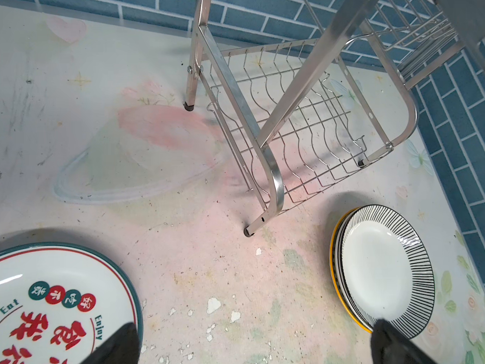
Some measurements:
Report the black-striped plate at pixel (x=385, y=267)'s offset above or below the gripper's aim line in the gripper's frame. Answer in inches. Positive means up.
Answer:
-8.8
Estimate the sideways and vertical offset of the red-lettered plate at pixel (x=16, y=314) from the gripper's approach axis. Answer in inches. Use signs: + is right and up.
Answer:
(-10.0, -5.3)
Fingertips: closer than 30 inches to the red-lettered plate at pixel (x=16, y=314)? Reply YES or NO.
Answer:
YES
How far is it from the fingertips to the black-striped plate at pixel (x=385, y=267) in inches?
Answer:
16.5
